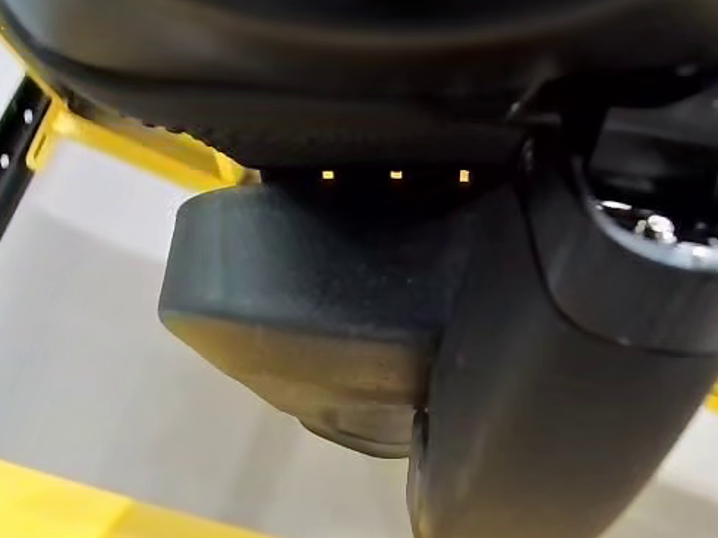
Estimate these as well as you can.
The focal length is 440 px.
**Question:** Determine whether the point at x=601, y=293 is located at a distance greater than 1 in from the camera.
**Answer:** yes

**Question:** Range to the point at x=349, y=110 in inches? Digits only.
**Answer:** 2.5

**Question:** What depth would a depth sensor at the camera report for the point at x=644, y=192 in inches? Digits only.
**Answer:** 2.5

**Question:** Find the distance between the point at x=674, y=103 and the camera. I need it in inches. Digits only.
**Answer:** 2.2

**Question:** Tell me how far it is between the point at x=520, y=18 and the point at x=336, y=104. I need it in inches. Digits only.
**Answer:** 1.0

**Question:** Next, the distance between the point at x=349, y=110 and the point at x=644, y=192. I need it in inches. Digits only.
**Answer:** 1.8

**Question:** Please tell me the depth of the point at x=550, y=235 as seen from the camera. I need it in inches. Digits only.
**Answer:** 2.6

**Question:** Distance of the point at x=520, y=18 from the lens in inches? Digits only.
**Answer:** 1.9

